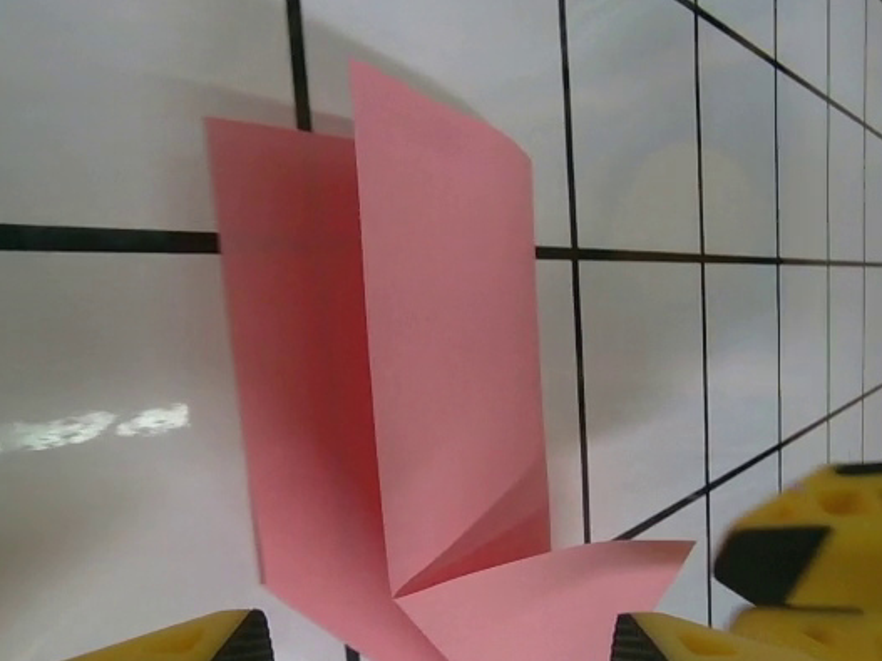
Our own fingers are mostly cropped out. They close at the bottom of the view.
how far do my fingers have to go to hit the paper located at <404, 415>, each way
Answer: left 0.8 centimetres, up 0.1 centimetres, forward 6.7 centimetres
